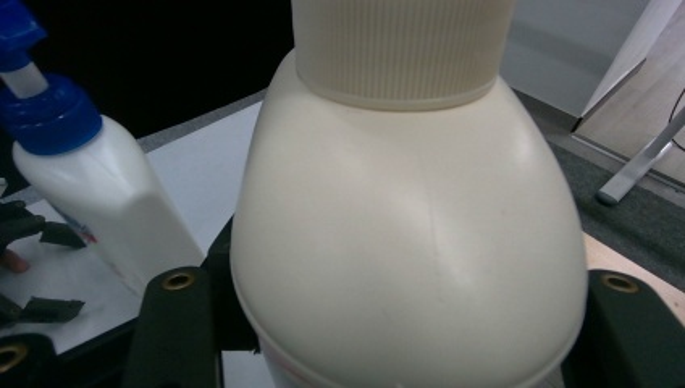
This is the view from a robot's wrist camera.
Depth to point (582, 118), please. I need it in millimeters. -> 1460 millimeters
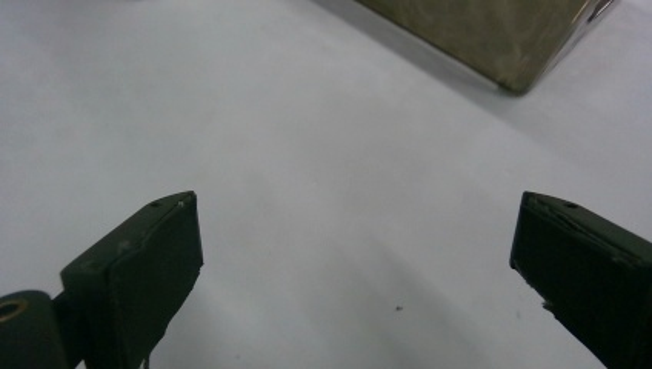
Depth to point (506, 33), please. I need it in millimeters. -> 165 millimeters
